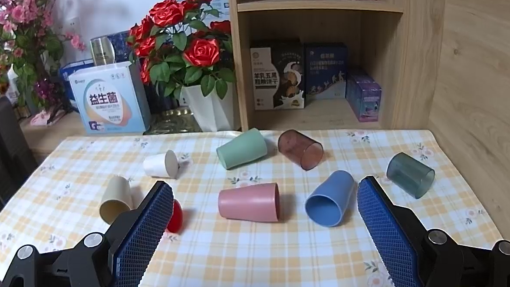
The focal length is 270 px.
The actual length of the brown translucent cup at pixel column 304, row 151 is close to four inches.
The depth of the pink cup at pixel column 256, row 203 is seventeen inches.
From the camera's viewpoint, the closer of the brown translucent cup at pixel column 304, row 151 and the blue cup at pixel column 324, row 213 is the blue cup.
Seen from the camera, the beige cup at pixel column 116, row 199 lies at a depth of seventeen inches.
